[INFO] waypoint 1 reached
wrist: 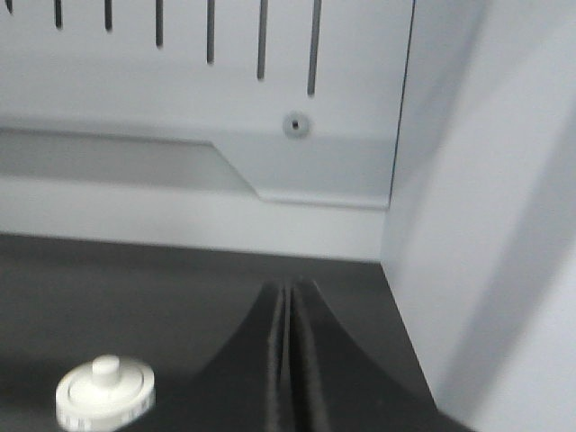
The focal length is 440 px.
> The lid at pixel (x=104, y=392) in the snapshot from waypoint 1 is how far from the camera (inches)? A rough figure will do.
15 inches
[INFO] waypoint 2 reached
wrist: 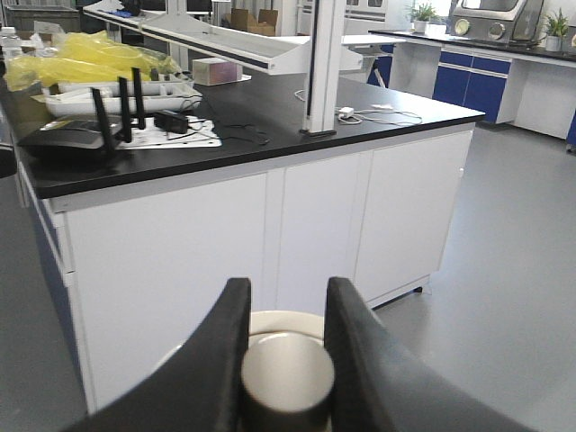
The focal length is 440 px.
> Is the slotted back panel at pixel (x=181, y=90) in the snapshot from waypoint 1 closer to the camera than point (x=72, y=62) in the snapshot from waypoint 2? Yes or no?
yes
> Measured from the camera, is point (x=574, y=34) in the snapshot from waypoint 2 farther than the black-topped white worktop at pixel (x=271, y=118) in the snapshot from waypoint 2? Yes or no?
yes
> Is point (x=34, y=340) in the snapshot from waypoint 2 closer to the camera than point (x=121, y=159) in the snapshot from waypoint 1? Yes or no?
no
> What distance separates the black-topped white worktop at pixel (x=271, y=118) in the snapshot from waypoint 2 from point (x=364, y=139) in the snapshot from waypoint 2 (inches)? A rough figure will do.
12 inches
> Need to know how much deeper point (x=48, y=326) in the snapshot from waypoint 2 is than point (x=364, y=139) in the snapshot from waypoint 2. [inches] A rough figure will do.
12 inches
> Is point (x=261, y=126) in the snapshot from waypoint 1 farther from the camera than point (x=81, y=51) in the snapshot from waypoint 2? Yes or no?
no
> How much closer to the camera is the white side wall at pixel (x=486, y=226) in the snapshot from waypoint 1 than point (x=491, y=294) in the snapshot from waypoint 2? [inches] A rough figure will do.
60 inches
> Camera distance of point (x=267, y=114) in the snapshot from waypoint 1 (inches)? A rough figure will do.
34 inches
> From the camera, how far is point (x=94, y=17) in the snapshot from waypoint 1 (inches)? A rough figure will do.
33 inches
